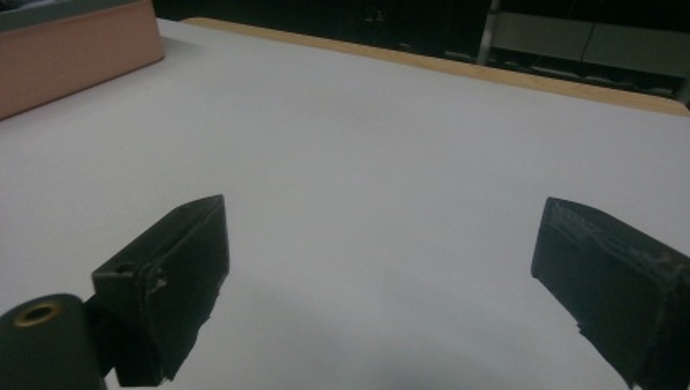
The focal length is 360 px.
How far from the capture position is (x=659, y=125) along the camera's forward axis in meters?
0.325

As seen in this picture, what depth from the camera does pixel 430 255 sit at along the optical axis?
0.703 feet

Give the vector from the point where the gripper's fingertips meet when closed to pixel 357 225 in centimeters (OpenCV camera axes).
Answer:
(0.0, 1.4, 12.2)

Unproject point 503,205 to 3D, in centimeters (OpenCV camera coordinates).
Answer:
(11.1, 0.8, 24.6)

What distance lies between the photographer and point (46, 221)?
9.46 inches

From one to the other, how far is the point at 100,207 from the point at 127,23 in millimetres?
274

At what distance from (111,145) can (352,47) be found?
37.6cm

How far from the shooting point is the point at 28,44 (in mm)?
339

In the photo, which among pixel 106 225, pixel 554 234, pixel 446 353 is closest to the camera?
pixel 554 234

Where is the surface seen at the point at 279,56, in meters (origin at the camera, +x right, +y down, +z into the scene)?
(-0.088, -0.187, 0.475)

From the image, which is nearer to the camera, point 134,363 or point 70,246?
point 134,363

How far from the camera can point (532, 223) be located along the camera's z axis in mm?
233

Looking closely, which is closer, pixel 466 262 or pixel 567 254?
pixel 567 254

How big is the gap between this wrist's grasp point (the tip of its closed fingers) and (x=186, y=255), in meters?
0.059

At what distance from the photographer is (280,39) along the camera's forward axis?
58.1 centimetres

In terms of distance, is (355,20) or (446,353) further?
(355,20)

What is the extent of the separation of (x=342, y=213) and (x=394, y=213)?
0.036 metres

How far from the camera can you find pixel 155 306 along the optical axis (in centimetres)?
6.1

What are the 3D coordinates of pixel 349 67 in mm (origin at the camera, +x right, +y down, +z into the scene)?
(6, -158, 440)

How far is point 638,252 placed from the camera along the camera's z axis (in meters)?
0.063

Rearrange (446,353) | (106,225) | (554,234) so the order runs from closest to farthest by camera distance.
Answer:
(554,234) → (446,353) → (106,225)

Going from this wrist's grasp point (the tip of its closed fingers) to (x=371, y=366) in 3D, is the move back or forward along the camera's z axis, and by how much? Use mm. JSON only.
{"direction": "forward", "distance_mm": 53}

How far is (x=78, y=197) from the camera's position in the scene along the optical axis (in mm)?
259

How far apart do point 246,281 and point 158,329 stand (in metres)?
0.144

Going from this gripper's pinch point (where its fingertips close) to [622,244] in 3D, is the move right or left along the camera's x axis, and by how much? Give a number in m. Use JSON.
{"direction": "right", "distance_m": 0.043}

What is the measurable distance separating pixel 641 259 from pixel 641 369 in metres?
0.020

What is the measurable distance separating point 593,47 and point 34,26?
175.1 cm
